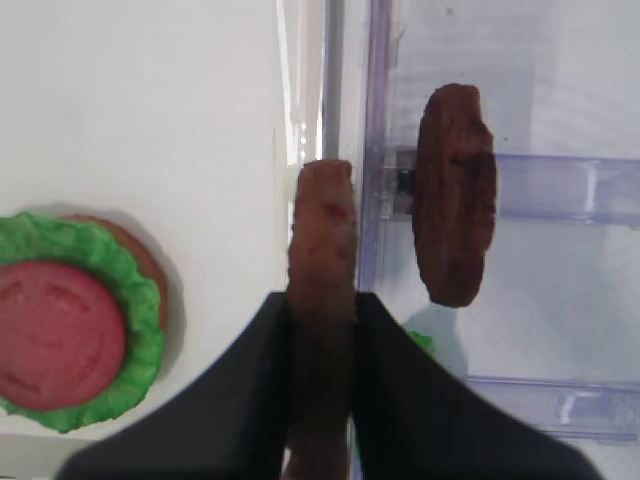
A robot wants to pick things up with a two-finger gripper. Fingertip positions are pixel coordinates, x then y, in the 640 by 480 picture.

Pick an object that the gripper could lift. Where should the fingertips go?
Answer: [[401, 193], [501, 194]]

